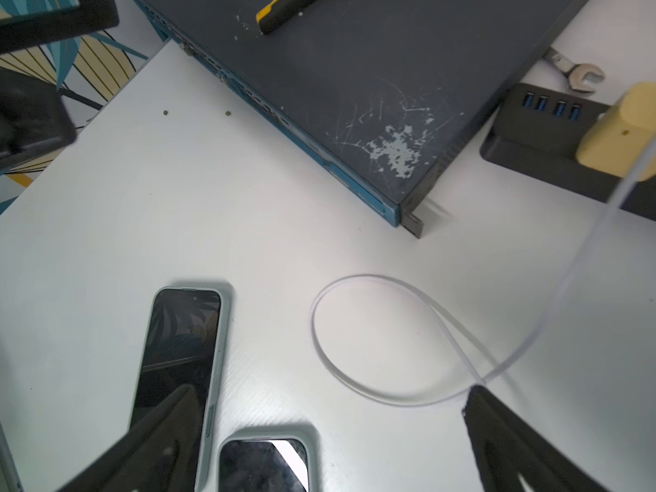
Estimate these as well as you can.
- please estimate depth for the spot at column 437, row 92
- Roughly 0.204 m from the viewpoint.
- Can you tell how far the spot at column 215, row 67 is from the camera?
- Looks like 0.303 m.
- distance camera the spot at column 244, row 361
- 0.235 m or so.
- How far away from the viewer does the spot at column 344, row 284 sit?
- 0.232 m or so.
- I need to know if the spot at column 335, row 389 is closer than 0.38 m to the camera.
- yes
